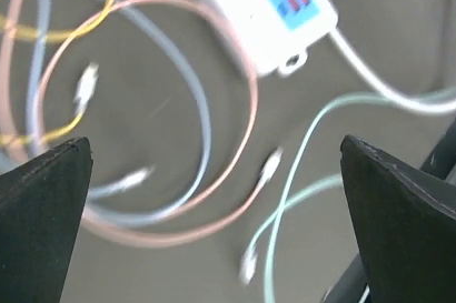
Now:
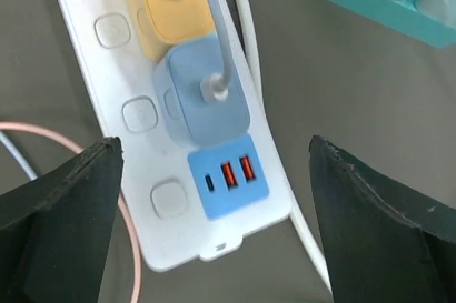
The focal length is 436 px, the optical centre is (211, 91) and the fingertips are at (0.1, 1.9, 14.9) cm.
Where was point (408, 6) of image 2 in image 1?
out of view
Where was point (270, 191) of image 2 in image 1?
[320, 9]
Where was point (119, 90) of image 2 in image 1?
out of view
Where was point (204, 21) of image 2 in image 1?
out of view
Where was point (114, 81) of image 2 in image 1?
out of view
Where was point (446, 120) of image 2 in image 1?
out of view
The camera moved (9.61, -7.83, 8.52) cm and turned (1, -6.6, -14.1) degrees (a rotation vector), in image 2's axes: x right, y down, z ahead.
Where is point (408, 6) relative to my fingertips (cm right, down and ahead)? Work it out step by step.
Match in image 1: out of view, so can't triangulate
Estimated depth: about 24.4 cm
Right of the camera = (x - centre x) * depth / focal length = (408 - 211) * 24.4 / 436 = 11.0 cm
Down from the camera = (y - centre y) * depth / focal length = (6 - 91) * 24.4 / 436 = -4.8 cm
Offset = (right, down, depth) - fingertips = (11.0, -4.8, 24.4) - (0.1, 1.9, 14.9) = (10.9, -6.7, 9.5) cm
Between the fingers? no
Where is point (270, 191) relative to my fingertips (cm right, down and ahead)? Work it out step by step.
Match in image 1: (320, 9)
Lens distortion: small
Without the rotation = (320, 9) rotated by (-1, 6.6, 14.1) degrees = (391, 50)
Disparity in y = 50 - 191 = -141 px
Pixels from centre = 50 - 91 = -41 px
Depth = (focal length * move down - pixels from centre * move ahead) / disparity = (436 * (-7.83) - (-41) * 8.52) / (-141) = (-3413.88 - (-349.32)) / (-141) = -3064.56 / (-141) = 21.7 cm
Right of the camera = (x - centre x) * depth / focal length = (270 - 211) * 21.7 / 436 = 2.9 cm
Down from the camera = (y - centre y) * depth / focal length = (191 - 91) * 21.7 / 436 = 5.0 cm
Offset = (right, down, depth) - fingertips = (2.9, 5.0, 21.7) - (0.1, 1.9, 14.9) = (2.8, 3.1, 6.8) cm
Between the fingers? no
